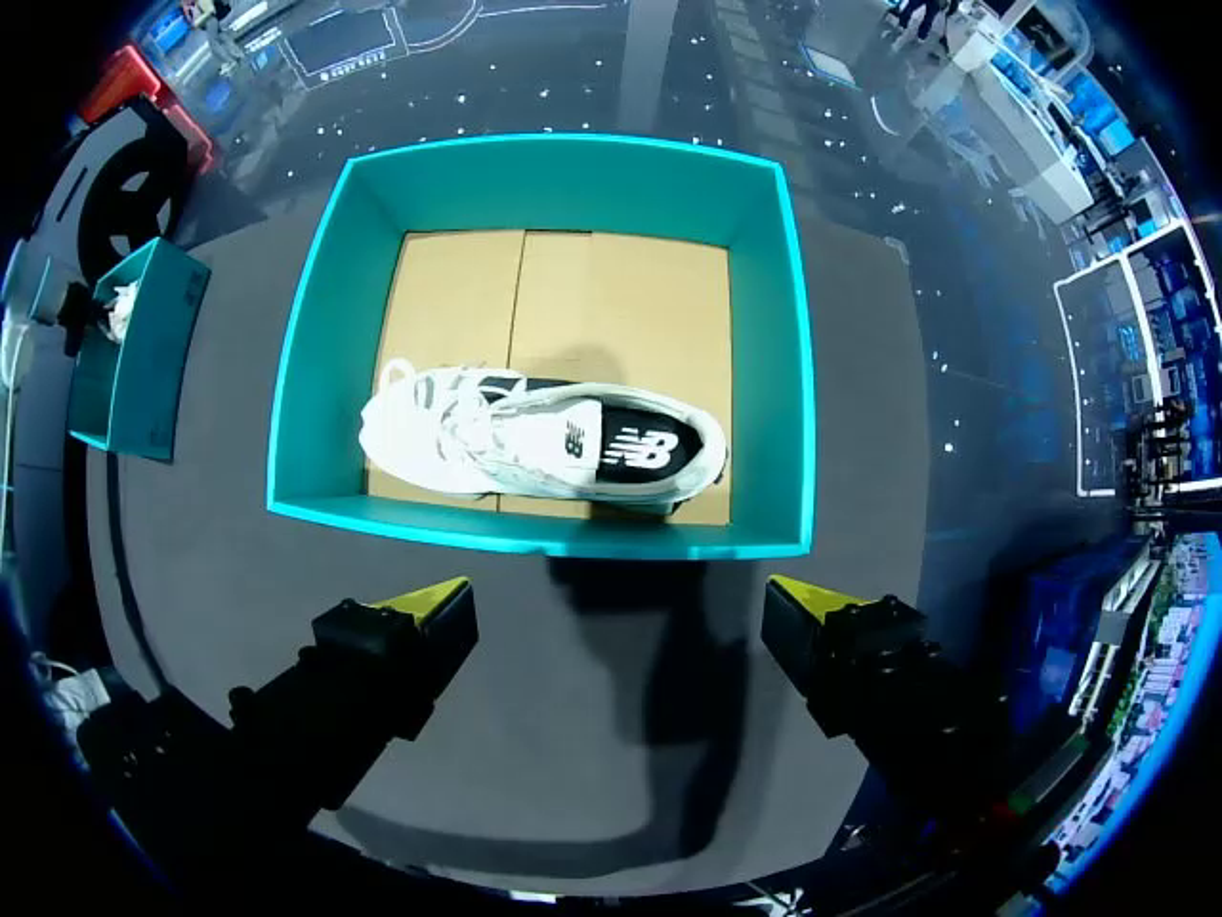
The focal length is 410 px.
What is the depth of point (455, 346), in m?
0.359
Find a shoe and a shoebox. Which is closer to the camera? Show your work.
Shoe: at (461, 430), depth ≈ 27.1 cm
Shoebox: at (634, 262), depth ≈ 37.8 cm
Depths: 27.1 < 37.8
Answer: shoe
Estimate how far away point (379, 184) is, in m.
0.270
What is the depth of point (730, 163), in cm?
25.9
